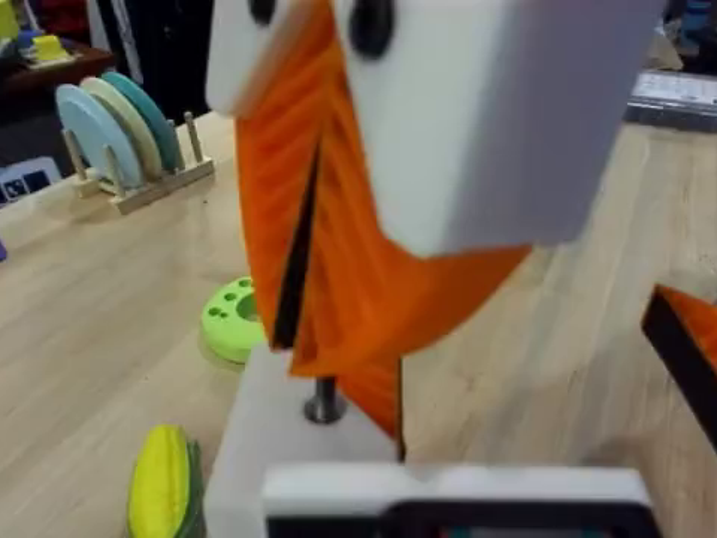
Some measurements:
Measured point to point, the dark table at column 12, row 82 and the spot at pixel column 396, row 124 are 61 in apart.
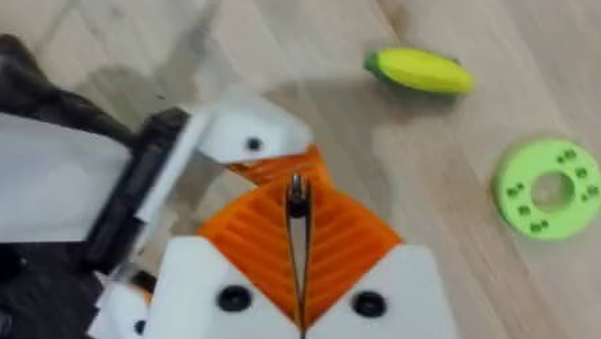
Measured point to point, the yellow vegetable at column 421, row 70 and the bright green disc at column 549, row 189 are 7 in apart.
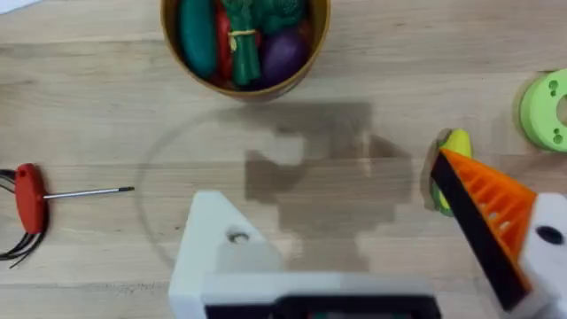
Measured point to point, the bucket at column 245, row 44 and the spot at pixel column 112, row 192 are 9 in apart.
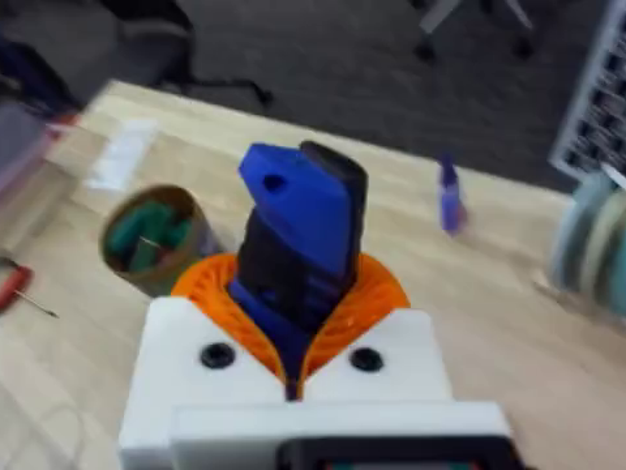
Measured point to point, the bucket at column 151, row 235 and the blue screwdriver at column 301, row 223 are 20 in apart.
